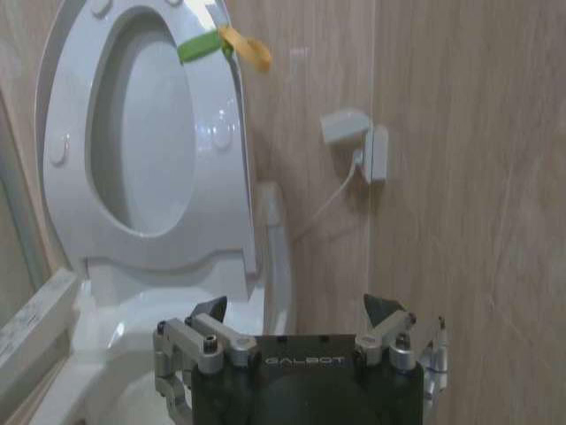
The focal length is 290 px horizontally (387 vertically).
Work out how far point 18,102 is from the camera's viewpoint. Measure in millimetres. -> 790 mm.
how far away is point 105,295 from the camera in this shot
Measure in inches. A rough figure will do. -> 20 in.
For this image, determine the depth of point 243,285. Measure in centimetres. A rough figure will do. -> 48 cm.
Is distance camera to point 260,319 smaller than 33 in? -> Yes.
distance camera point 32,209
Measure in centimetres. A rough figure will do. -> 91 cm.
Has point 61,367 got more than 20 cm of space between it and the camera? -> Yes.
